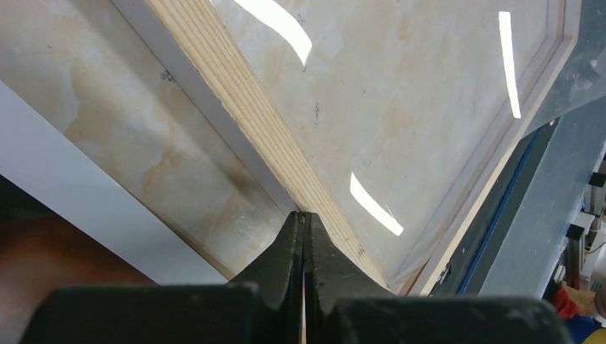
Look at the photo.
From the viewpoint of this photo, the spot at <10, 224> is 9.3 cm away.
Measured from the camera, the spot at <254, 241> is 16.0 cm away.
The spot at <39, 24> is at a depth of 9.0 cm.
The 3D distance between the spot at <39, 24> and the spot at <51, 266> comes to 6.4 cm.
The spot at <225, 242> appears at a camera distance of 14.9 cm.
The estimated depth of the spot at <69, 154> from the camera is 9.8 cm.
